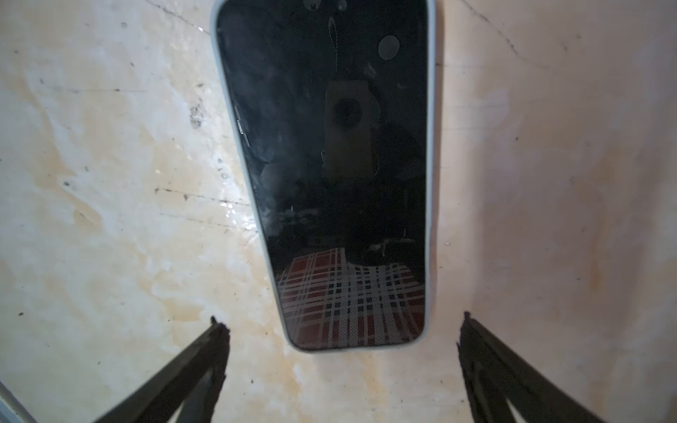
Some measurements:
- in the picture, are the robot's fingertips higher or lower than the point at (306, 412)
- Higher.
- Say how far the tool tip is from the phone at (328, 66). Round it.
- Around 10 cm.
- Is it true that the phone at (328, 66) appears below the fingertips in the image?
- No.
